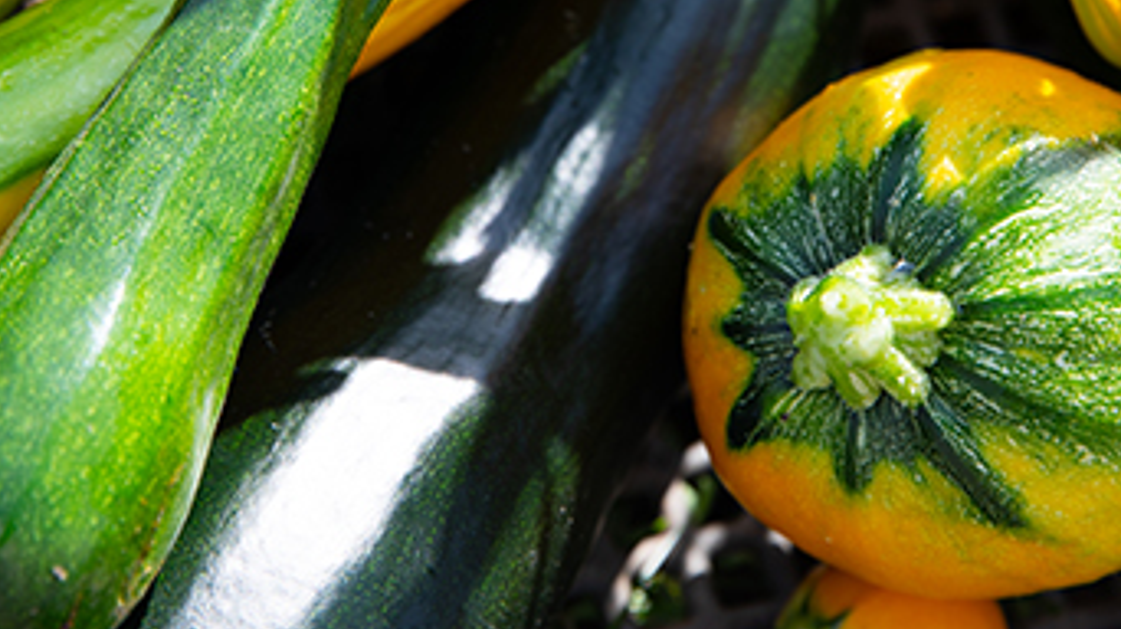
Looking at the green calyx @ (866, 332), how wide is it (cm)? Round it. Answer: 2
